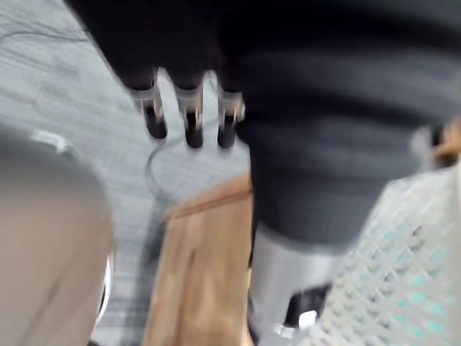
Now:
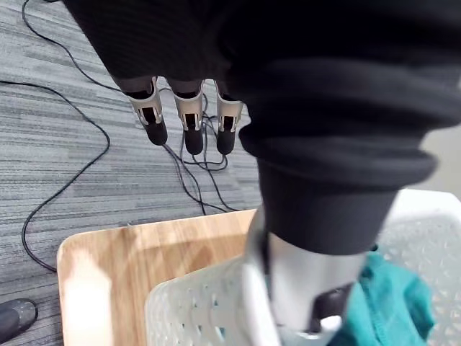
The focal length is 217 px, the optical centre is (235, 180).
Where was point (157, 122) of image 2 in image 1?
on the gripper
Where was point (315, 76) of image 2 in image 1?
on the gripper
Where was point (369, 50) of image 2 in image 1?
on the gripper
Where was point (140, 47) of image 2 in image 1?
on the gripper
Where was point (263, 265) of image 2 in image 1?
moved
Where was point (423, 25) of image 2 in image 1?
on the gripper
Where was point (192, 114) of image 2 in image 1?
on the gripper
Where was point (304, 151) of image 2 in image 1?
on the gripper
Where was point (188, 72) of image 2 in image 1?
on the gripper
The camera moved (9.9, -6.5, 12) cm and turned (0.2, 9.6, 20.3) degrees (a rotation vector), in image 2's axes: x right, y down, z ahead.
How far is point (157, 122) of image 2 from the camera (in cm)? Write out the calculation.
In image 1: it moves with the camera, so can't triangulate
Estimated depth ≈ 13.0 cm
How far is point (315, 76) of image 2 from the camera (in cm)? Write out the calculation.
In image 1: it moves with the camera, so can't triangulate
Estimated depth ≈ 4.2 cm
